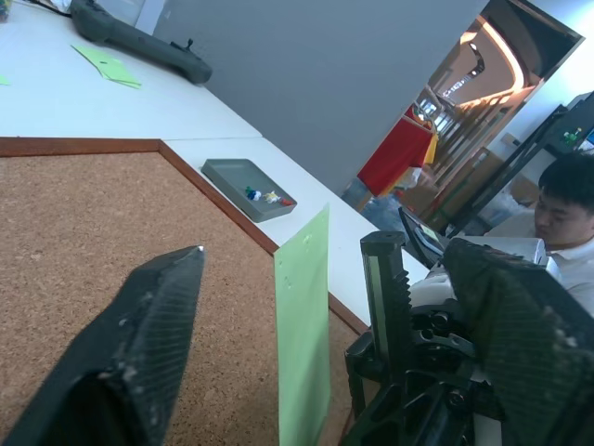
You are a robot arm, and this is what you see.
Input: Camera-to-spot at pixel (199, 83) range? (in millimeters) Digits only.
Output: 668
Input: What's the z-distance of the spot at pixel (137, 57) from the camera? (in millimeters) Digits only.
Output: 595
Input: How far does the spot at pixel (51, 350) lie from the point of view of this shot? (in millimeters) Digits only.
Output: 152
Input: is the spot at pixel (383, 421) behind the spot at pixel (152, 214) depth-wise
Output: No.
